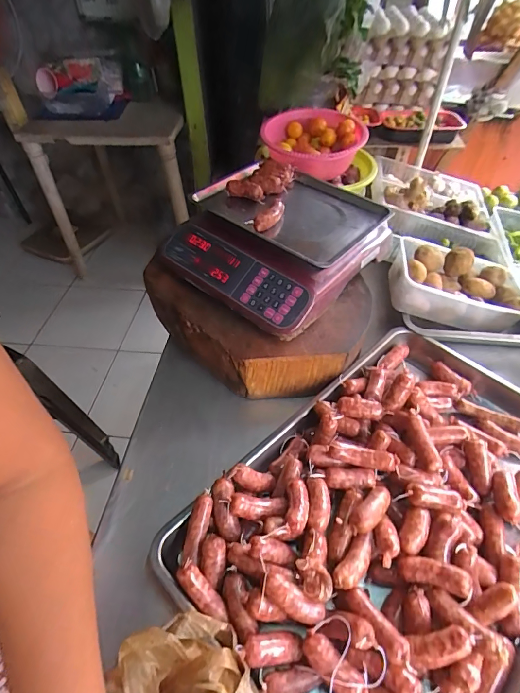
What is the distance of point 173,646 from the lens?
39.1 cm

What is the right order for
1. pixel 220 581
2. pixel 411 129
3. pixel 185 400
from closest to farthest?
pixel 220 581 < pixel 185 400 < pixel 411 129

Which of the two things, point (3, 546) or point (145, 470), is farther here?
point (145, 470)

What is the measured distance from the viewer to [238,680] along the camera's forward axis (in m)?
0.384

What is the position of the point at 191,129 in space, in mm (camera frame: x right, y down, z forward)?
(-262, -824, 1463)

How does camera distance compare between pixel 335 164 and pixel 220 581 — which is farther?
pixel 335 164

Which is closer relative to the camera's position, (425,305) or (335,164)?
(425,305)

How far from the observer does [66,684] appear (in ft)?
0.858

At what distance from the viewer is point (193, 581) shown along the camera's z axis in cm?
44.5

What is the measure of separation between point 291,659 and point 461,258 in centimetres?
70.6

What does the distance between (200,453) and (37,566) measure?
344 millimetres

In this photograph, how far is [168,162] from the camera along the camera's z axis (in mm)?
1457

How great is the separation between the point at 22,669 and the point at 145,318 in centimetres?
141.8

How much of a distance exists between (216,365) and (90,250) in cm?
189.3

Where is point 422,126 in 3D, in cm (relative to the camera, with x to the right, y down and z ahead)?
(43.4, -58.8, 102.7)

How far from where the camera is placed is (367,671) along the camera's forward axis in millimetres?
399

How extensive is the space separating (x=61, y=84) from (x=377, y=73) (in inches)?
49.63

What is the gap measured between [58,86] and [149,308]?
3.033 feet

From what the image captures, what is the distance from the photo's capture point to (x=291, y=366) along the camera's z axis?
0.635m

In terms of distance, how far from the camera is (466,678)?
0.379 meters

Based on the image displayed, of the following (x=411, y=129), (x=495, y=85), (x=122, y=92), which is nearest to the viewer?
(x=411, y=129)

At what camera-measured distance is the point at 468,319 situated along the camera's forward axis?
73.7cm

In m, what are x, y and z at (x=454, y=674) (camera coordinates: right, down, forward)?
(0.194, 0.328, 0.384)
